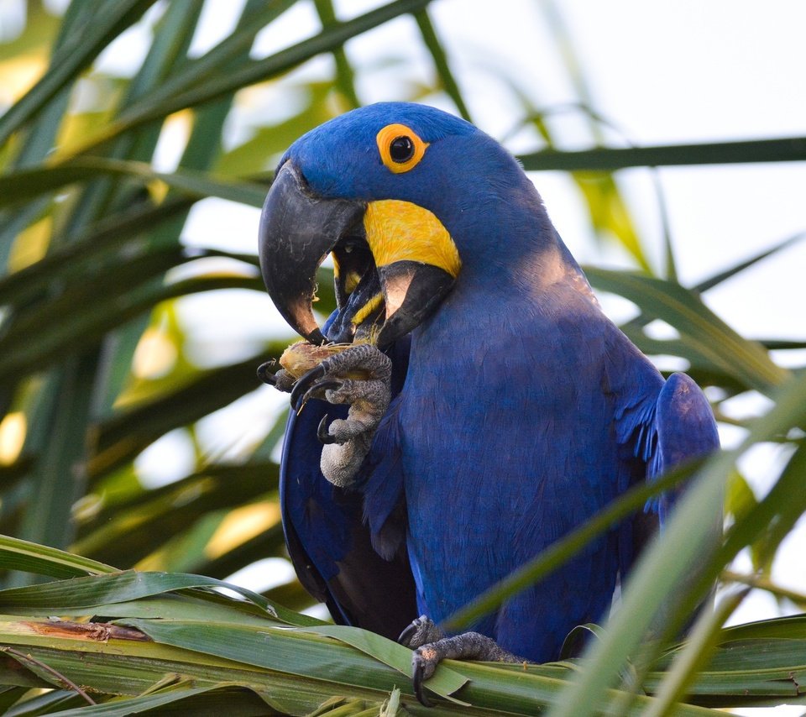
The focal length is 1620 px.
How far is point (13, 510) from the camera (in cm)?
118.1
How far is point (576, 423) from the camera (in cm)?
98.6
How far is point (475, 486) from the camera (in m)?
0.993
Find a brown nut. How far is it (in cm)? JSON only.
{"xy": [307, 356], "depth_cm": 97.9}
